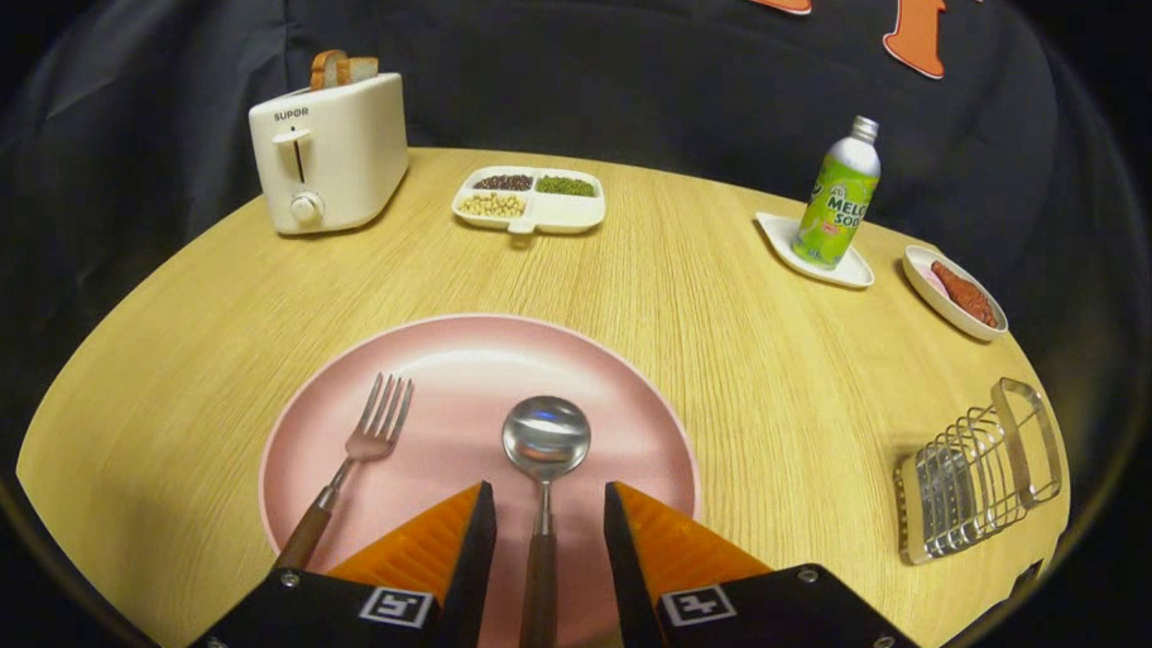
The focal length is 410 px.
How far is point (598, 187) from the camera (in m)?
0.458
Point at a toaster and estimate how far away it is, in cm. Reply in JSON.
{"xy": [329, 156], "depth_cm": 29.6}
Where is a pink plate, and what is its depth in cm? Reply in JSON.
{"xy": [478, 383], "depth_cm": 23.0}
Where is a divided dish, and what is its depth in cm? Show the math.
Location: (531, 200)
Edges: (454, 200), (604, 200)
Apparent size = 604 - 454 = 150 px
Actual size ≈ 15.9 cm
Depth = focal length × actual size / apparent size = 410 × 15.9 / 150 = 43.5 cm
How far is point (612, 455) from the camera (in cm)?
19.6
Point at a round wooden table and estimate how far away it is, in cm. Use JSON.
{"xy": [743, 358], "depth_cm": 27.0}
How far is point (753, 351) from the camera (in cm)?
27.5
